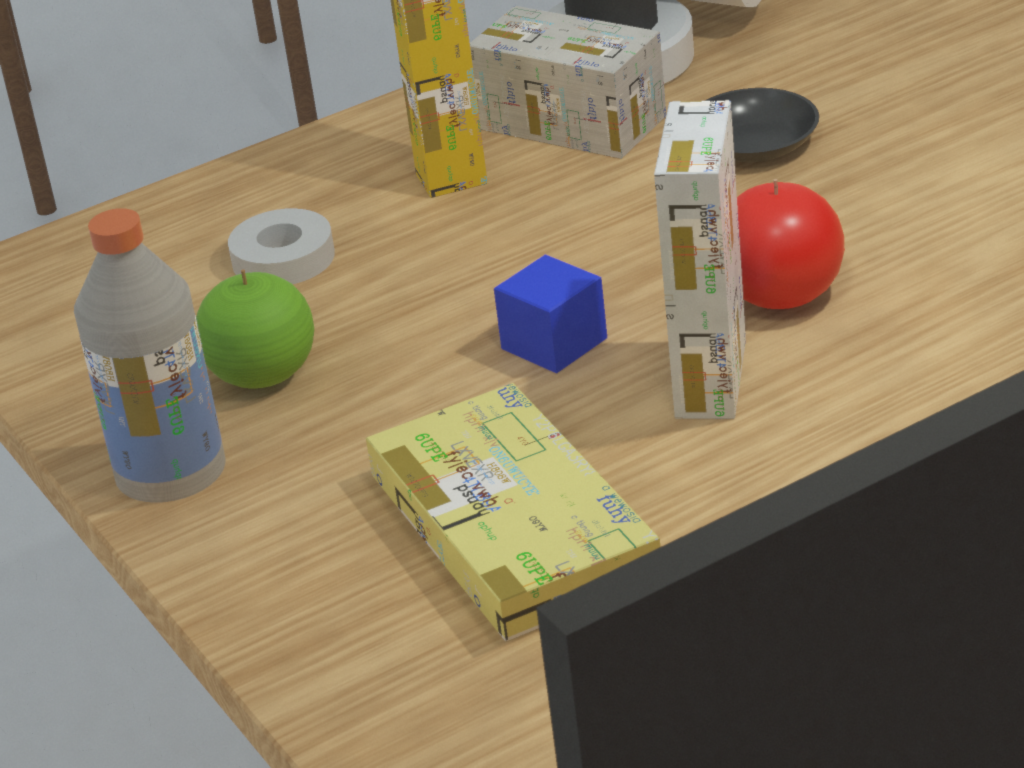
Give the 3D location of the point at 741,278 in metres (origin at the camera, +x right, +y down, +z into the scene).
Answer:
(0.144, -0.066, 1.573)

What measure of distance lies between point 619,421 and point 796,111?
1.228ft

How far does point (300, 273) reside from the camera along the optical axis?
1715mm

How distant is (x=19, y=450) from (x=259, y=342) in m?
0.175

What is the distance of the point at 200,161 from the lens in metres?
3.552

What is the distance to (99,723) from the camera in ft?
8.496

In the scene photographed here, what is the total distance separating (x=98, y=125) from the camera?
3.675m

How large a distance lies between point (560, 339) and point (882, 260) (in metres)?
0.236

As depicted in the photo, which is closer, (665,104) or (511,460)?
(511,460)

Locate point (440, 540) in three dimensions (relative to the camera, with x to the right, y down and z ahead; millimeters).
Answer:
(-41, 90, 1436)

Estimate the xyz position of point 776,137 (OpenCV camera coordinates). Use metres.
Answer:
(0.190, -0.177, 1.805)

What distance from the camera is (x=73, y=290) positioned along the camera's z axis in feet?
5.714

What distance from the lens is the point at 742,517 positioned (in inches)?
36.84

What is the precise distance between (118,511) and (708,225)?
1.305 ft

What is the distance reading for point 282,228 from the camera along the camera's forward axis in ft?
5.746

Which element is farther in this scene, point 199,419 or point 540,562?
point 199,419

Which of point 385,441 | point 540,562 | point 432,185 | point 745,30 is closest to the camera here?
point 540,562

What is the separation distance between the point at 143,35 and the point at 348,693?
268.2 centimetres

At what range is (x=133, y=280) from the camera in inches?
57.30

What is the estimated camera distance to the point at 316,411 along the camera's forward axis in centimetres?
158.9

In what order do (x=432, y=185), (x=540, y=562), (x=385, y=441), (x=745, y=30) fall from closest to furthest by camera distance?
(x=540, y=562) → (x=385, y=441) → (x=432, y=185) → (x=745, y=30)

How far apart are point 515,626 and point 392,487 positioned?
150 millimetres

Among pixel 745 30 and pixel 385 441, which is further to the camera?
pixel 745 30
